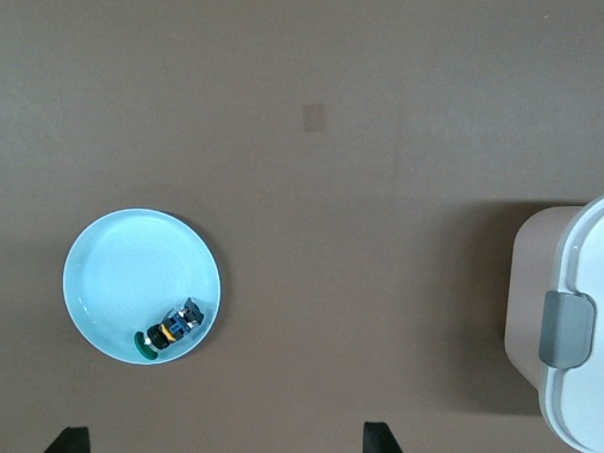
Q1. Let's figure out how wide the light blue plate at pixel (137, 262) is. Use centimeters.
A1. approximately 18.4 cm

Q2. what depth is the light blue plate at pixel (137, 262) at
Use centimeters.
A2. approximately 54.5 cm

